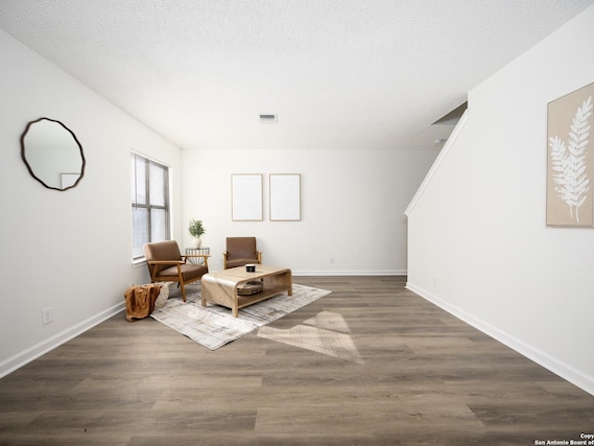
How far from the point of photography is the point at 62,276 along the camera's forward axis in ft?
7.49

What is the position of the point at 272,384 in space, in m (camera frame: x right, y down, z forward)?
(-0.18, 1.14, 1.71)

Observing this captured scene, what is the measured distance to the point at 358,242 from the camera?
206 inches

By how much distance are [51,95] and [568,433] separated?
14.9 feet

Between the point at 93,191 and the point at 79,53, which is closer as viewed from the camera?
the point at 79,53

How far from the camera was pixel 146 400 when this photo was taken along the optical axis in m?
1.55

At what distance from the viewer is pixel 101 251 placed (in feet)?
9.22

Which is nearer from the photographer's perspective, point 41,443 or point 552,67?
point 41,443

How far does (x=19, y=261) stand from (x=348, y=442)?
8.98ft

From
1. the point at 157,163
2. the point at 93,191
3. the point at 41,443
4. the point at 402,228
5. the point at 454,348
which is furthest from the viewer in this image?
the point at 402,228

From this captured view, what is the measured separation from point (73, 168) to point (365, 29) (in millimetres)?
3026

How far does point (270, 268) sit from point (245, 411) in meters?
2.23

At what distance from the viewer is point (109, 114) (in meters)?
2.94

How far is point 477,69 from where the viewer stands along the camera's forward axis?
8.07ft

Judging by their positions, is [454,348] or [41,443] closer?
[41,443]

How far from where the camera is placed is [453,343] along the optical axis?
233 centimetres

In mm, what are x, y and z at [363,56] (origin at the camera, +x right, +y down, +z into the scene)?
(593, -1494, 2207)

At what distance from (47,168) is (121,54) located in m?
1.23

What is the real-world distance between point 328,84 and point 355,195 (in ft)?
9.51

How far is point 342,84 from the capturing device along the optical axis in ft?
8.67

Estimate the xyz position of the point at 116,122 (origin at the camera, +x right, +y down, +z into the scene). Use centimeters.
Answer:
(-234, -129, 307)

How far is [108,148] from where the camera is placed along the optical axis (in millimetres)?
2936

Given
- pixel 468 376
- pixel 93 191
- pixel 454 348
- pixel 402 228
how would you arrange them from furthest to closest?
pixel 402 228
pixel 93 191
pixel 454 348
pixel 468 376
